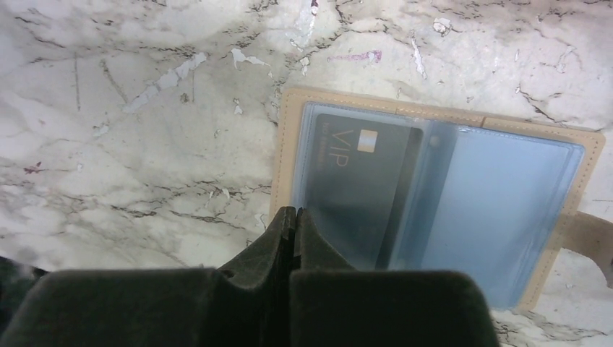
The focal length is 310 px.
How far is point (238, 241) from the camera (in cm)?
19.4
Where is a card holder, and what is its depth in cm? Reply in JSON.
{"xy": [433, 193], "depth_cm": 16.7}
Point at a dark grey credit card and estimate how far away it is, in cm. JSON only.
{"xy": [363, 153], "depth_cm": 16.9}
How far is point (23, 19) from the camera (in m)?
0.17
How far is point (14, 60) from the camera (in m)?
0.18
